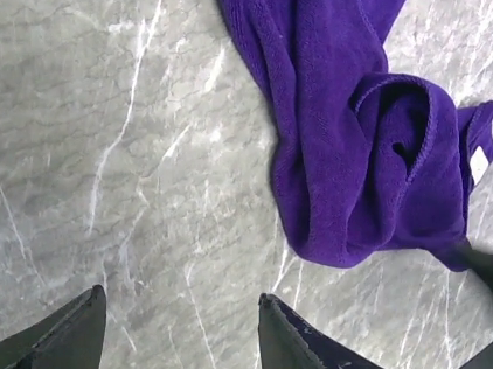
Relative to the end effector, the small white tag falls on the right.
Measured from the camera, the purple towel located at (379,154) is 29.1 centimeters away.
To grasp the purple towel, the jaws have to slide right.
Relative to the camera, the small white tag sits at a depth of 43.2 centimeters.
